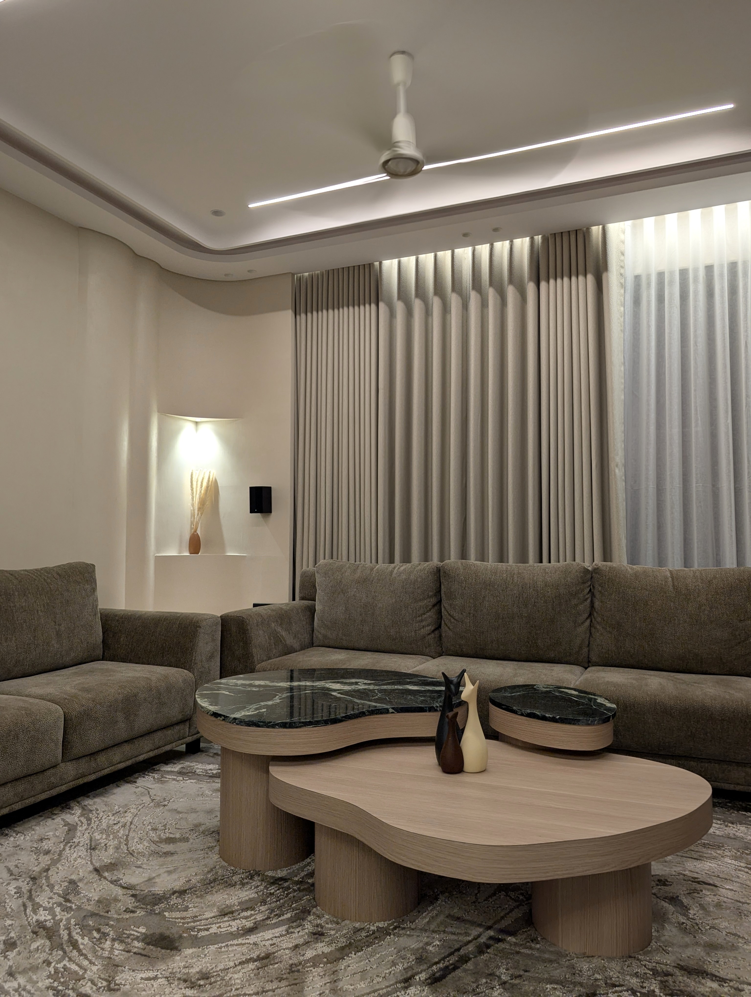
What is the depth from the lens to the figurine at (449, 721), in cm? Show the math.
Opposite edges: (461, 669), (453, 773)
Real size across the view ~ 31.1 cm
Apparent size = sqrt((461 - 453)**2 + (773 - 669)**2) = 104 px
Focal length ~ 690 px
Distance = focal length * real size / apparent size = 690 * 31.1 / 104 = 206.3 cm
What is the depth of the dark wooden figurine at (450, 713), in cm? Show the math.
Opposite edges: (462, 669), (453, 773)
Real size across the view ~ 31.1 cm
Apparent size = sqrt((462 - 453)**2 + (773 - 669)**2) = 104 px
Distance = focal length * real size / apparent size = 690 * 31.1 / 104 = 206.3 cm
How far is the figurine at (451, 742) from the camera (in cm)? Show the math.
Opposite edges: (447, 714), (453, 773)
Real size across the view ~ 17.4 cm
Apparent size = sqrt((453 - 447)**2 + (773 - 714)**2) = 59 px
Distance = focal length * real size / apparent size = 690 * 17.4 / 59 = 203.5 cm
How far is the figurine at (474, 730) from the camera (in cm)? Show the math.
Opposite edges: (466, 673), (476, 772)
Real size across the view ~ 28.7 cm
Apparent size = sqrt((476 - 466)**2 + (772 - 673)**2) = 100 px
Distance = focal length * real size / apparent size = 690 * 28.7 / 100 = 198.0 cm
